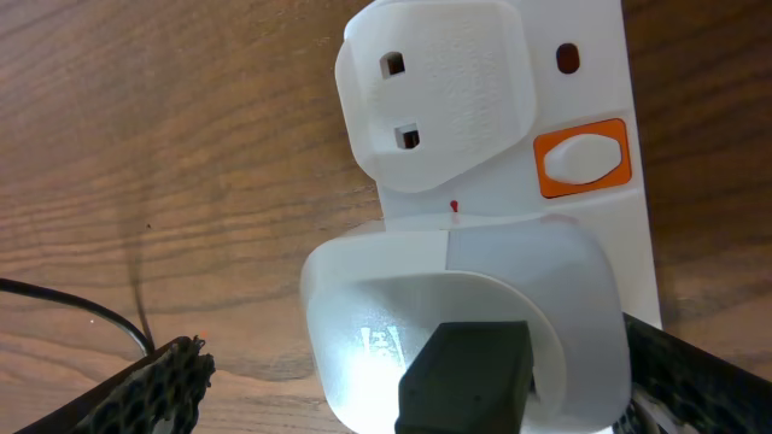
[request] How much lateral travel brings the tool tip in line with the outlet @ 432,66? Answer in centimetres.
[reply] 1.2 cm right
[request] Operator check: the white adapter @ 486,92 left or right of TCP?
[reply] Right
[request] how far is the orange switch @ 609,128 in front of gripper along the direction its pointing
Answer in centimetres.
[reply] 1.9 cm
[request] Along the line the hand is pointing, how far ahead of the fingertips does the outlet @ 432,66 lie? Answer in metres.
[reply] 0.030 m
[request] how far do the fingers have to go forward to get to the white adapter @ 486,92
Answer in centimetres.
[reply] 2.3 cm
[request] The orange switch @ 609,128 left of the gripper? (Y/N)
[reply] N
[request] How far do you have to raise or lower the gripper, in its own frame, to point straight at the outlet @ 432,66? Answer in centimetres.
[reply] 6.4 cm up
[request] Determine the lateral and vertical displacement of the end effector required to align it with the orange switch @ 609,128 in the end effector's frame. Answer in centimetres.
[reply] 5.3 cm right, 5.2 cm up
